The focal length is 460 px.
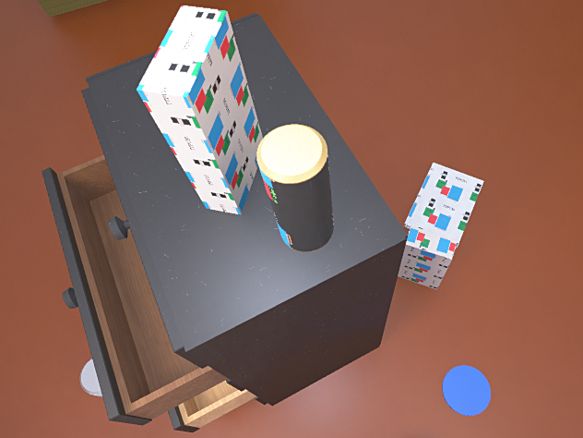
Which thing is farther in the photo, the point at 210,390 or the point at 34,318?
the point at 34,318

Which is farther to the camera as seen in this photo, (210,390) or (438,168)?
(438,168)

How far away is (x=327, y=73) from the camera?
1218mm

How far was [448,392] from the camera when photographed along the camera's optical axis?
825 millimetres

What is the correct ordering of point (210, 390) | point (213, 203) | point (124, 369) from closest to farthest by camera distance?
1. point (213, 203)
2. point (124, 369)
3. point (210, 390)

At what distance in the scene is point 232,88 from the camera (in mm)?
394

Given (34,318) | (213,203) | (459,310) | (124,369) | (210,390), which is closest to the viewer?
(213,203)

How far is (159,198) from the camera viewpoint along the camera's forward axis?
496 mm

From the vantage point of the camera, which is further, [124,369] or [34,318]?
[34,318]

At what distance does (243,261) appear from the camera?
0.452 metres

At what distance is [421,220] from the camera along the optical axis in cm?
97.8

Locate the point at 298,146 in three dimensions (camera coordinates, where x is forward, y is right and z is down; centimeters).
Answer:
(34.2, 0.5, -5.4)

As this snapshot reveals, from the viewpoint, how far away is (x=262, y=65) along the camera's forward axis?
56.8 centimetres

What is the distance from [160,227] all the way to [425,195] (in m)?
0.680

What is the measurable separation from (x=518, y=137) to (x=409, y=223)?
1.188ft

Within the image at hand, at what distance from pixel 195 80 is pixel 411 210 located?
0.744 metres

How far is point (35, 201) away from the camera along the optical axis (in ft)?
3.710

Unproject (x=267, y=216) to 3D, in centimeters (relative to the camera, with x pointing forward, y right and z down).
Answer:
(47.1, -2.4, -0.2)

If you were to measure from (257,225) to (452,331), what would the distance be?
576 mm

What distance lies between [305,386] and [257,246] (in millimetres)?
493

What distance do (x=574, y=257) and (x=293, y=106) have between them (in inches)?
28.57

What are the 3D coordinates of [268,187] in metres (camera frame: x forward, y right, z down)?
(0.355, -0.017, -0.024)

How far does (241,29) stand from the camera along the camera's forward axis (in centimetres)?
60.2
